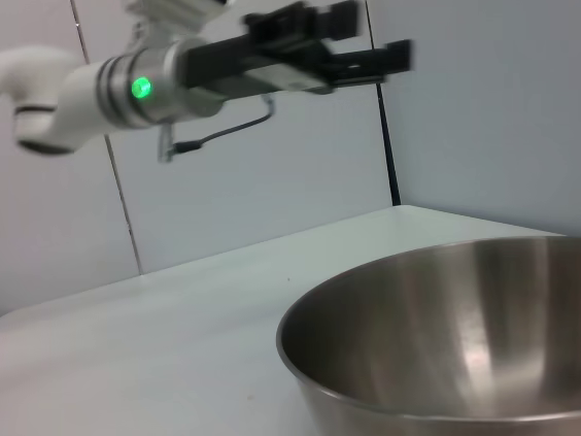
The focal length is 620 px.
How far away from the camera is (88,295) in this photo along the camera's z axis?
0.821 meters

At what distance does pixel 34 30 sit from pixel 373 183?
1.724 feet

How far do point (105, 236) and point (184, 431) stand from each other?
470mm

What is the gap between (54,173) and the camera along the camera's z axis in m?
0.813

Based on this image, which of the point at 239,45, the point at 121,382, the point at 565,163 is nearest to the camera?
the point at 239,45

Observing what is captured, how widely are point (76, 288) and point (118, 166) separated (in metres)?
0.171

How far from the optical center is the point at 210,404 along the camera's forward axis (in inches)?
18.14

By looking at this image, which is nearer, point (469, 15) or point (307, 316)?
point (307, 316)

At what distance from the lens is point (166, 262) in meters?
0.885

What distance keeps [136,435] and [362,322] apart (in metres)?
0.180

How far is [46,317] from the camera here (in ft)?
2.472

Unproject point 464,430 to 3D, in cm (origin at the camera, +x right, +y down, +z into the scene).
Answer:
(6.1, 7.4, 21.6)

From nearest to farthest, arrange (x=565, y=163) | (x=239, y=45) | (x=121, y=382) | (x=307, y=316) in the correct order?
1. (x=307, y=316)
2. (x=239, y=45)
3. (x=121, y=382)
4. (x=565, y=163)

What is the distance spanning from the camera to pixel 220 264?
858 mm

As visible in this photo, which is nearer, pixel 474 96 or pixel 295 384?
pixel 295 384

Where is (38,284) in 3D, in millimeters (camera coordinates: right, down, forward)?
(-325, 87, 825)

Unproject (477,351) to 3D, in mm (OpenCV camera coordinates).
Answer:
(122, 87, 404)

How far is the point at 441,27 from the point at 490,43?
94mm

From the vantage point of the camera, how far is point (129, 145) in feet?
2.762

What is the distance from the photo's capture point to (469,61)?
768mm

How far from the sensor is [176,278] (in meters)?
0.825

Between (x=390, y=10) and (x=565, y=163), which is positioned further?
(x=390, y=10)

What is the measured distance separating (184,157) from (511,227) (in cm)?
44.5
